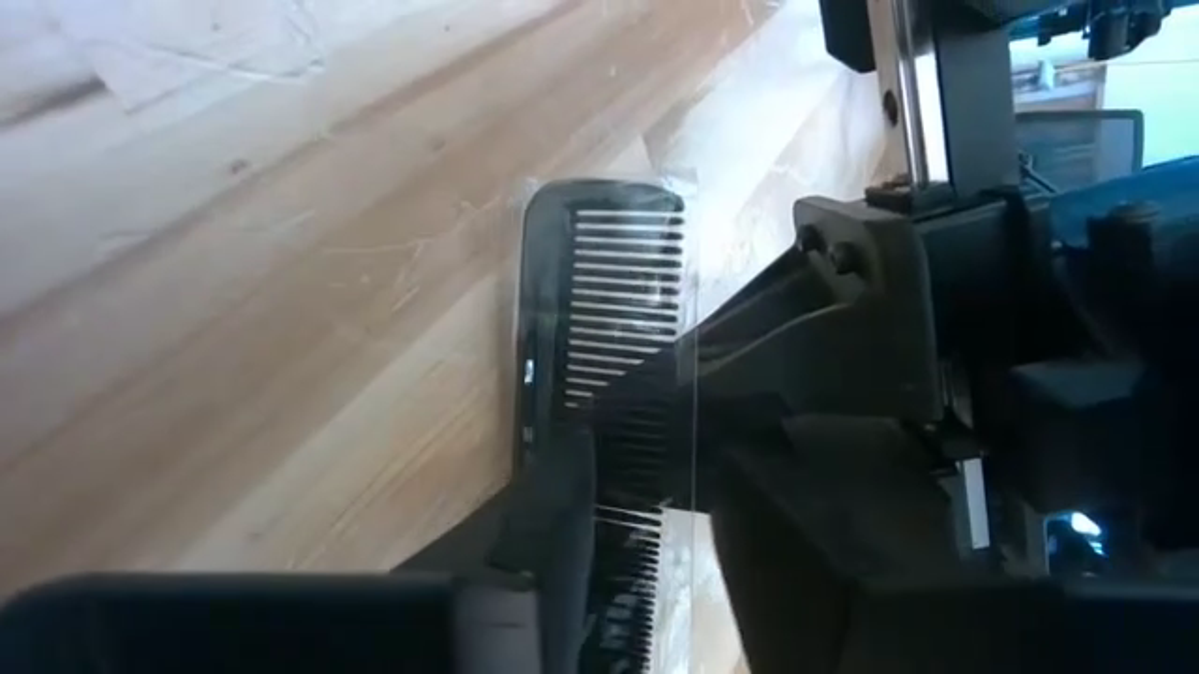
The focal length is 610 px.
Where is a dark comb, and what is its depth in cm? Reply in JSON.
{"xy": [606, 356], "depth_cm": 11.0}
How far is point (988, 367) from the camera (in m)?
0.104
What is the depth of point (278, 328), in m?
0.079
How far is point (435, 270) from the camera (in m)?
0.097
